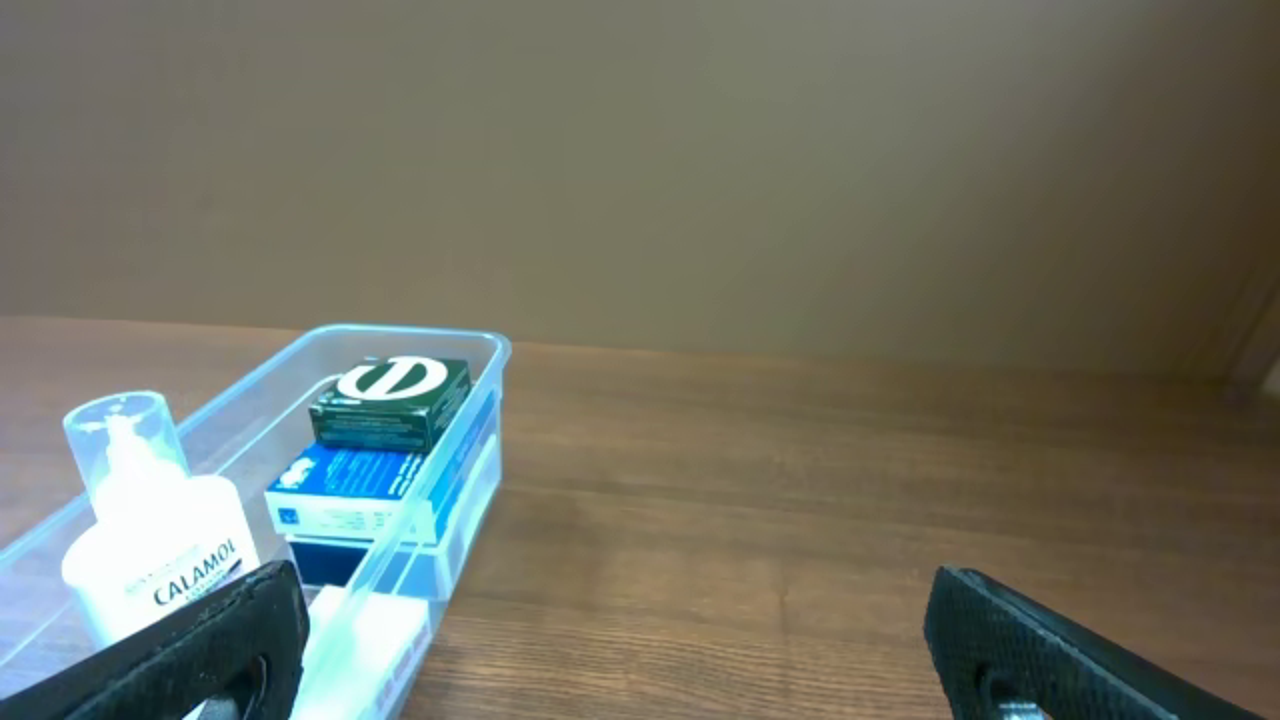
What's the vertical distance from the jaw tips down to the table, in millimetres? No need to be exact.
190 millimeters.

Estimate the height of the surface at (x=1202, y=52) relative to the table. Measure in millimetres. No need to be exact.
273 millimeters.

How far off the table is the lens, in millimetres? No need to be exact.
262 millimeters.

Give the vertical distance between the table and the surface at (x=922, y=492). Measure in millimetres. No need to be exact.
0 millimeters.

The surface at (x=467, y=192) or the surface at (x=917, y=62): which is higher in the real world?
The surface at (x=917, y=62).

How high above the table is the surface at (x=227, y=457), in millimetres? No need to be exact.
64 millimeters.

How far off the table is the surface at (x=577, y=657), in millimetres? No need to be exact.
0 millimeters.

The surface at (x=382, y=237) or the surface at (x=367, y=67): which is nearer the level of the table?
The surface at (x=382, y=237).

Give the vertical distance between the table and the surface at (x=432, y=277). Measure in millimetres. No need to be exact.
62 millimeters.

